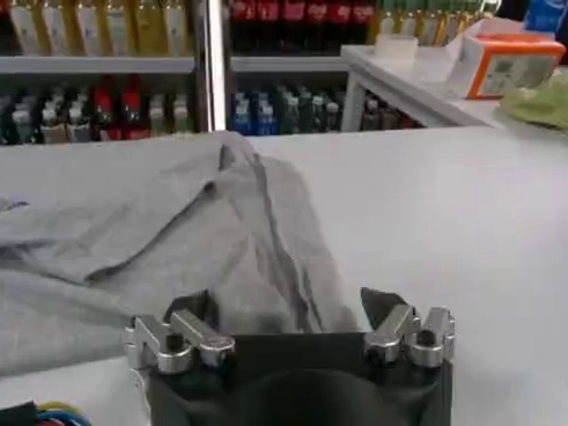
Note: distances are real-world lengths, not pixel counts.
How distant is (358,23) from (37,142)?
0.992 meters

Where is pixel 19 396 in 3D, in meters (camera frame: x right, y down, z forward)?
(-0.120, 0.083, 0.168)

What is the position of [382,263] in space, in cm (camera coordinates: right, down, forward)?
(6.8, 3.5, 26.7)

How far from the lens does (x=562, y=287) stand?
0.848 feet

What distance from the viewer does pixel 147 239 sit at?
26.3 centimetres

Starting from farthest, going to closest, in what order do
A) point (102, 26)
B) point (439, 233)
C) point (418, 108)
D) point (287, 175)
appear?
point (102, 26), point (418, 108), point (287, 175), point (439, 233)

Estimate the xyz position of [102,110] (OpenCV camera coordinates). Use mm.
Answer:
(-512, -288, 1071)

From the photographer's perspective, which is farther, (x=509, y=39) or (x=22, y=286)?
(x=509, y=39)

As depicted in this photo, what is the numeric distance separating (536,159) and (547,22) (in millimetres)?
460

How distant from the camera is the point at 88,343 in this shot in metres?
0.194

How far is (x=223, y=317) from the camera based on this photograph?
0.699ft

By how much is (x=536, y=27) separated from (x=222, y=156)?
2.359 feet

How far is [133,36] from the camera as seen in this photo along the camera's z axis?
1.012m

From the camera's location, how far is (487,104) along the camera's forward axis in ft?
2.073

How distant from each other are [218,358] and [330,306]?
11.3 cm

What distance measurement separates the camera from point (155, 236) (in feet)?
0.875

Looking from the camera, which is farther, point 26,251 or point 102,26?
point 102,26

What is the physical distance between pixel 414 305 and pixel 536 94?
0.463 m

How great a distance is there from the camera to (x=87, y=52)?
0.992 metres

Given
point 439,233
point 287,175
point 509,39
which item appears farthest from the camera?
point 509,39

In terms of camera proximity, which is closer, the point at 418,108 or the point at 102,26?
the point at 418,108

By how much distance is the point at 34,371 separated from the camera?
0.586 feet

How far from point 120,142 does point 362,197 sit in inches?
10.01
